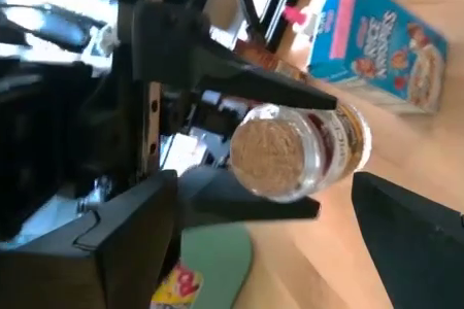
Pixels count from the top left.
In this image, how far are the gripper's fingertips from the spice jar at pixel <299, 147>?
approx. 0.021 metres
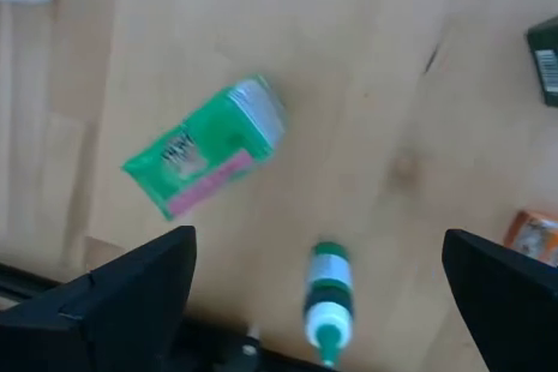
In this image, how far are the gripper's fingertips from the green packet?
approx. 0.094 metres
